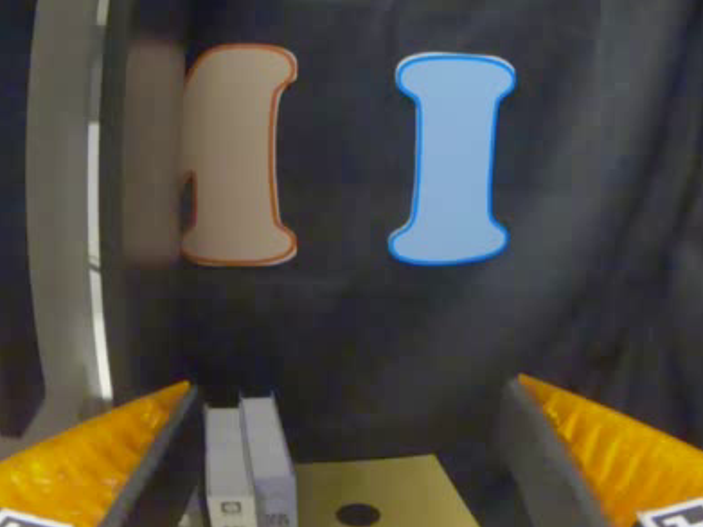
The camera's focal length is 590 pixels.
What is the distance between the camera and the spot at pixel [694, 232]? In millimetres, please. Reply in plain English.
The camera sees the spot at pixel [694, 232] at a depth of 771mm.
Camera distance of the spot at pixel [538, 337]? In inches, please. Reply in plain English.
Measured from the camera, the spot at pixel [538, 337] is 33.2in away.
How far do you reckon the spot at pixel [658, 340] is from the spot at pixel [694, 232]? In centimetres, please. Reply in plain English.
The real-world distance between the spot at pixel [658, 340] and the spot at pixel [694, 232] is approximately 21.0cm.
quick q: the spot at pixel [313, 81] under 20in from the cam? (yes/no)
no
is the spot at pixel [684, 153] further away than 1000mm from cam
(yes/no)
no
